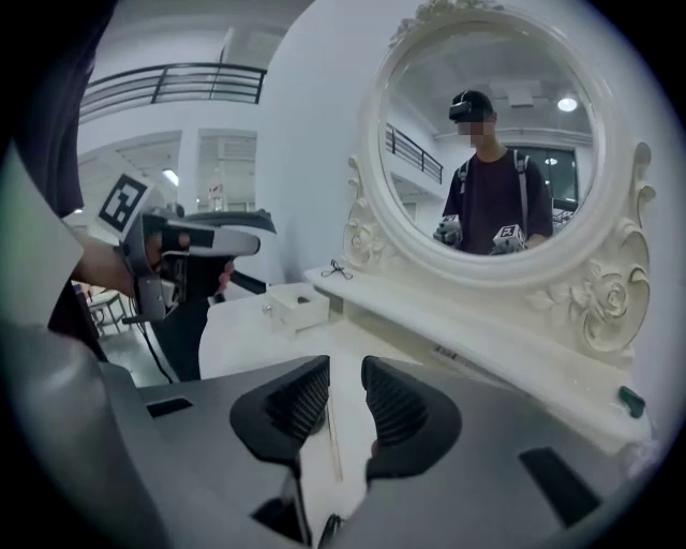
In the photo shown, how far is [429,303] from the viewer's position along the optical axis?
28.8 cm

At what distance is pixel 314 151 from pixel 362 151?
36.4cm

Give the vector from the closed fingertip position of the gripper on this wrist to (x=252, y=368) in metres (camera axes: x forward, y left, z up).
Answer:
(0.133, 0.158, -0.106)

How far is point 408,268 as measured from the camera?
0.338 m

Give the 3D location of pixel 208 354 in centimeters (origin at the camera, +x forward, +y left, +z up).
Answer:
(24.7, 27.4, -15.2)

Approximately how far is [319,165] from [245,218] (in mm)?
374

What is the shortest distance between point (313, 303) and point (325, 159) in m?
0.546

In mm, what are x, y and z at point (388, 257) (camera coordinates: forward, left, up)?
(377, -99, 47)

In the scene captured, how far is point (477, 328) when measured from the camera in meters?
0.206

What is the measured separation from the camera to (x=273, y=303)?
333 millimetres

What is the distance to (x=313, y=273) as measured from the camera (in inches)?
17.48

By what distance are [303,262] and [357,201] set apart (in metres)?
0.533

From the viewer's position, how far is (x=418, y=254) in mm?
302

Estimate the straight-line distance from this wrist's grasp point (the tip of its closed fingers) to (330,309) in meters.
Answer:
0.330

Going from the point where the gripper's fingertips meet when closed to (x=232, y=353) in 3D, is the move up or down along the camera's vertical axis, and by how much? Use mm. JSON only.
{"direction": "down", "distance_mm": 96}

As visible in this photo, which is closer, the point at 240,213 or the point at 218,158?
the point at 240,213

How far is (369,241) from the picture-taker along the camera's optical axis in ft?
1.331

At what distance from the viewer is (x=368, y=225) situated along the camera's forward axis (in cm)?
40.3

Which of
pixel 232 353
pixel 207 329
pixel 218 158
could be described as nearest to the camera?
pixel 232 353

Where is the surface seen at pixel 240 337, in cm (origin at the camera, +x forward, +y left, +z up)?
(31.2, 23.5, -13.2)

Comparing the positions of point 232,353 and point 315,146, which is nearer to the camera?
point 232,353

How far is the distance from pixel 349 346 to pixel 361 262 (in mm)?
234

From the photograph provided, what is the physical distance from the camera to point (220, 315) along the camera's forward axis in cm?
38.1

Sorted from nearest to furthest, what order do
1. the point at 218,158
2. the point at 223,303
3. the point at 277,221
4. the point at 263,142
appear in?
the point at 223,303 < the point at 277,221 < the point at 263,142 < the point at 218,158

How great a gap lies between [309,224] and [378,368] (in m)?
0.737

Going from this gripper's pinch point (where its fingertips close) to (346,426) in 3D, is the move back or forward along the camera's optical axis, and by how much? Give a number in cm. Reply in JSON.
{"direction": "forward", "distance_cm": 5.5}

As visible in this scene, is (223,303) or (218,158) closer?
(223,303)
